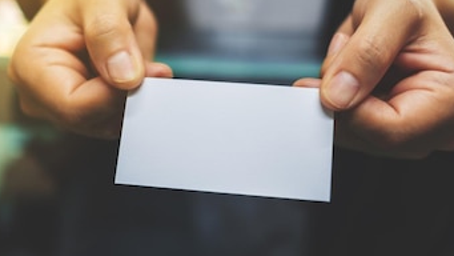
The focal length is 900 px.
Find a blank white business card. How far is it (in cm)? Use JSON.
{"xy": [228, 140], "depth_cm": 38.3}
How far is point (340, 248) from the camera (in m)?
0.471
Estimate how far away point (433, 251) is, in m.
0.458
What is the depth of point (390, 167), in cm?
50.1
